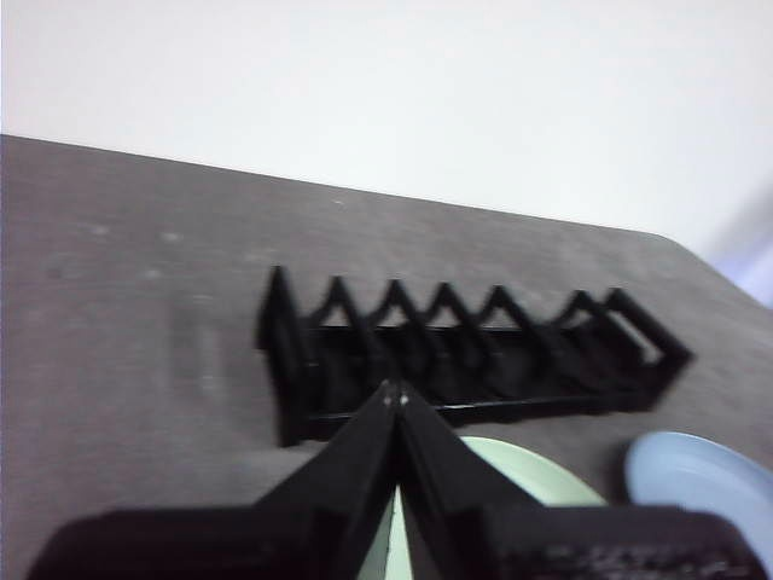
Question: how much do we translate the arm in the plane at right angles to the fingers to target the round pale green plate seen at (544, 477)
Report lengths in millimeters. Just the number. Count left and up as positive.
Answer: [-112, -206]

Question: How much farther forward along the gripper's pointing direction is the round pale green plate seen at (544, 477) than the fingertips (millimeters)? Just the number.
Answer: 225

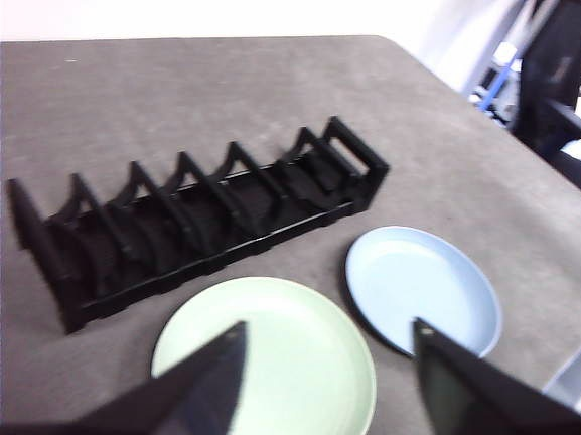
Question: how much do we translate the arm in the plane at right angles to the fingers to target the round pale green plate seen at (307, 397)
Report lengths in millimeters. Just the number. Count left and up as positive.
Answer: [21, -211]

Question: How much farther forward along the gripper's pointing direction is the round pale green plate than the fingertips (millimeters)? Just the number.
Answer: 232

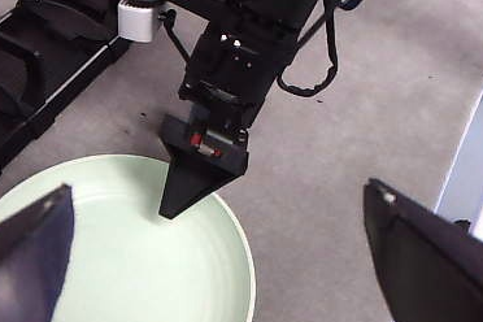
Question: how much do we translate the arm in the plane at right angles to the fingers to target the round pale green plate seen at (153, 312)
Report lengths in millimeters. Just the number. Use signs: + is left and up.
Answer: [45, -216]

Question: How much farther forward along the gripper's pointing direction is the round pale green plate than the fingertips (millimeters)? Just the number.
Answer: 208

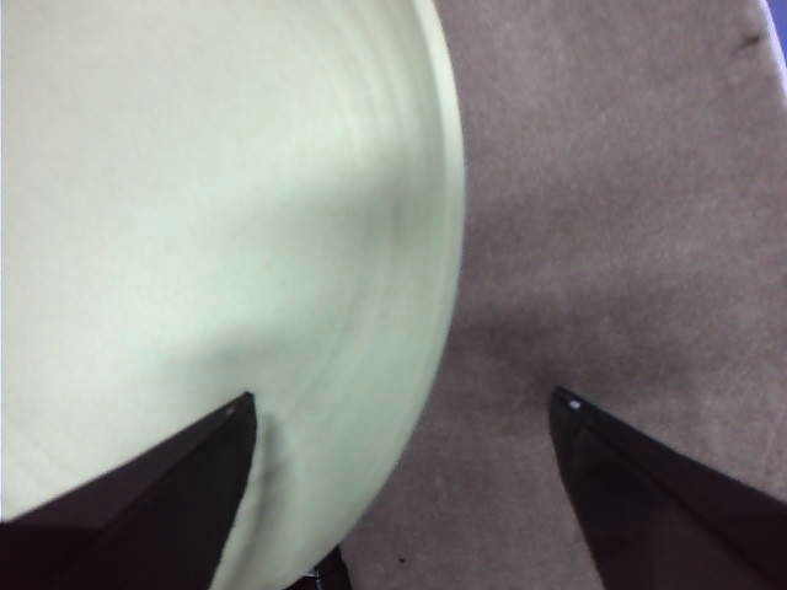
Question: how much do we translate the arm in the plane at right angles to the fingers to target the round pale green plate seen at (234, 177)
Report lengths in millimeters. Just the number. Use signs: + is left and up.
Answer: [44, 50]

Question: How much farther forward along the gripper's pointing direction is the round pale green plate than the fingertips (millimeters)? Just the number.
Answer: 32

